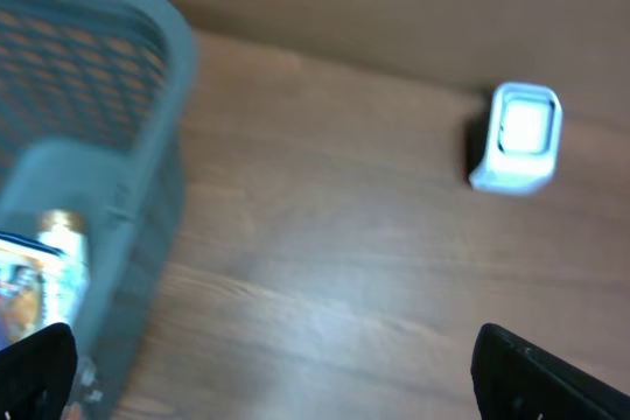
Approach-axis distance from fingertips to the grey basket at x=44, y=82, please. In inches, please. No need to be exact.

Approximately 13 in

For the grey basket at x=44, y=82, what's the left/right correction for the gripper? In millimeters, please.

Left 235 mm

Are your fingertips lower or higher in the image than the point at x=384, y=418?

Higher

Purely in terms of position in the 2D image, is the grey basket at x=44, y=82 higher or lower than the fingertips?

Higher

